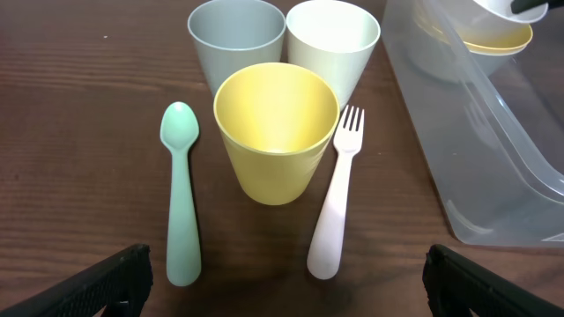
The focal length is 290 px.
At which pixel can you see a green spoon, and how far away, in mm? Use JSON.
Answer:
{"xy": [181, 193], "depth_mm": 217}

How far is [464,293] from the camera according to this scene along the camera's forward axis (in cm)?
7.4

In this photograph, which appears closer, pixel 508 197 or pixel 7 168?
pixel 508 197

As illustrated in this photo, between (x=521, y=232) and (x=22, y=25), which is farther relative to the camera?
(x=22, y=25)

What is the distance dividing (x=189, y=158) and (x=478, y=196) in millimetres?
218

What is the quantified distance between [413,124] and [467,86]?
0.10m

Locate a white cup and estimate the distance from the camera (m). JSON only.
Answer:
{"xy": [332, 39], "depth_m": 0.263}

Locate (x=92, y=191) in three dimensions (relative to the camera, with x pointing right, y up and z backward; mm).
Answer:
(-149, -25, -222)

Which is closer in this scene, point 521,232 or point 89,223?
point 521,232

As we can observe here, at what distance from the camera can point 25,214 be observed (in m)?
0.21

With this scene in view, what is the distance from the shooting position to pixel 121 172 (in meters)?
0.23

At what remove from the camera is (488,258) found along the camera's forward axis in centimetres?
20.8

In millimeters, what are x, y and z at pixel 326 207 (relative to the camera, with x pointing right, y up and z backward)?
(33, -37, -219)

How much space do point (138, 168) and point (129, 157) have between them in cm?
1.6

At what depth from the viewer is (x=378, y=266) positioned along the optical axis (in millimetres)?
201

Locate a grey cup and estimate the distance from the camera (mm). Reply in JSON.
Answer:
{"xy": [236, 39], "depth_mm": 259}

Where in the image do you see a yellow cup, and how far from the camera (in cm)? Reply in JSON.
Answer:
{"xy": [276, 132], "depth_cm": 23.1}

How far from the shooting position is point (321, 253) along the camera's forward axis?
19.9cm

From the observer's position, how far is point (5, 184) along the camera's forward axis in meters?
0.22

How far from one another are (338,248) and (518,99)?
0.28 m

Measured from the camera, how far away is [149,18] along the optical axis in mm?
365

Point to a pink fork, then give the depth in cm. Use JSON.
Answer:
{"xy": [336, 207], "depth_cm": 21.9}
